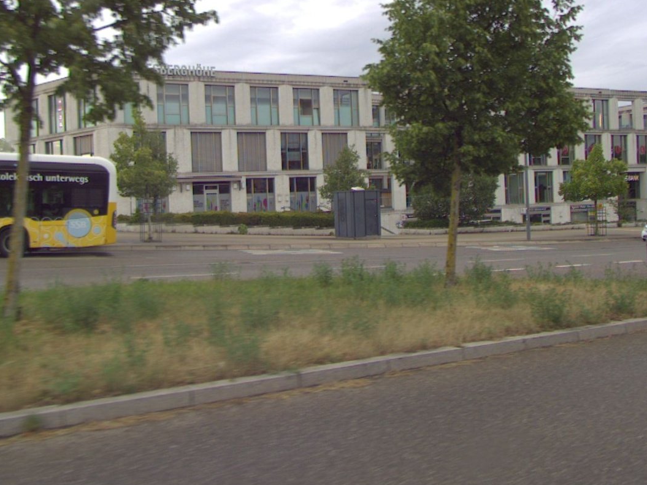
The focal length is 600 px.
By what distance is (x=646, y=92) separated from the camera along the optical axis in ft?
253

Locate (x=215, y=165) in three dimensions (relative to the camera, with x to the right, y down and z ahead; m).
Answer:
(-9.44, -6.40, 51.78)

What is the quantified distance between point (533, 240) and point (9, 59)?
95.4ft

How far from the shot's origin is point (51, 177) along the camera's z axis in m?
19.2

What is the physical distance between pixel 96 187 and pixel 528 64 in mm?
14904

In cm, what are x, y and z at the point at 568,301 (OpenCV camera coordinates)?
(325, 75, 860)

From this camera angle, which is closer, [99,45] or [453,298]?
[99,45]

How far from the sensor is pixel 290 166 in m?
55.0

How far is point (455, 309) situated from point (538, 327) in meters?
0.98

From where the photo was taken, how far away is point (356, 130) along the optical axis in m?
58.2

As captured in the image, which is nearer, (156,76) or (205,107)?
(156,76)

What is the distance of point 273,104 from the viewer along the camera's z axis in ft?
178

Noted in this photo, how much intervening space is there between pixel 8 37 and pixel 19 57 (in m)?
1.11

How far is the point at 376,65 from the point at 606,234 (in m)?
32.2

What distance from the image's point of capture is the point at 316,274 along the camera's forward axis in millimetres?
10782

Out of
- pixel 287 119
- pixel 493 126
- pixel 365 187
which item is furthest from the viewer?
pixel 287 119

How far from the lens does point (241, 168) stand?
52618 mm

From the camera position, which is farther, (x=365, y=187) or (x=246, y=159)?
(x=246, y=159)

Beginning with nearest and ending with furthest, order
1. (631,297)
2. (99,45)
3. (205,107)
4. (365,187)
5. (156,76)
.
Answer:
(99,45)
(156,76)
(631,297)
(365,187)
(205,107)

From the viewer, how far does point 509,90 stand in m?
10.3

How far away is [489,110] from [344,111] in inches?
1904

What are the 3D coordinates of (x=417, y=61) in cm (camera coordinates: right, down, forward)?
(153, -287, 1002)

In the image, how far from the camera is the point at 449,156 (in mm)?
10520
